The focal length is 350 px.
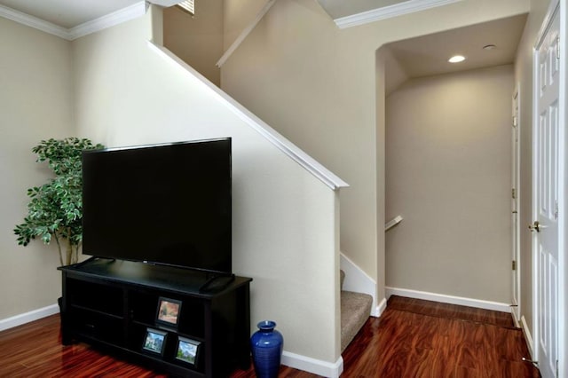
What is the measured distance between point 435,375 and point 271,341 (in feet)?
3.43

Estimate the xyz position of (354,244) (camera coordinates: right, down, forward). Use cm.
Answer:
(64, 50, 317)

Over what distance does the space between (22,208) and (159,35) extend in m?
1.93

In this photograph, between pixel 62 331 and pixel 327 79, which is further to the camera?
pixel 327 79

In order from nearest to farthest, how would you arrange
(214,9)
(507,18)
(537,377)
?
(537,377) → (507,18) → (214,9)

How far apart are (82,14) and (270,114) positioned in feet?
6.19

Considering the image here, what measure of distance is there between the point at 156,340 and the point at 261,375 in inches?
27.9

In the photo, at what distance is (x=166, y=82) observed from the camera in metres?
2.82

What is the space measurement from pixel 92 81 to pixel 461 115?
3.63 meters

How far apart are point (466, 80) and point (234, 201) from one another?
2.69 m

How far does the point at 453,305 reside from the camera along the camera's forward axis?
3.51 metres

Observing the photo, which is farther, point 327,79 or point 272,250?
point 327,79

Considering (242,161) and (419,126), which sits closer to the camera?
(242,161)

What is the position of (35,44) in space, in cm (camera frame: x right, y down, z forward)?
(-224, -130, 315)

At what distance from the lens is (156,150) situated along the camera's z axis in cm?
236

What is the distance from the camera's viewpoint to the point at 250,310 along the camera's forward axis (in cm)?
240

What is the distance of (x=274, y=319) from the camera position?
2.32 m

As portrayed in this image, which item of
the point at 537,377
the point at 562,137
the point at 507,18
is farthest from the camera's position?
the point at 507,18

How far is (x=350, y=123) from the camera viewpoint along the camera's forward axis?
3125 mm

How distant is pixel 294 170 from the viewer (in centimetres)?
224

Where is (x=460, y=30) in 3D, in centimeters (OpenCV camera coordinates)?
(136, -123, 270)

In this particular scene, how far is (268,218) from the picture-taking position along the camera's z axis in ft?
7.64

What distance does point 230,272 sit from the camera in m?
2.09
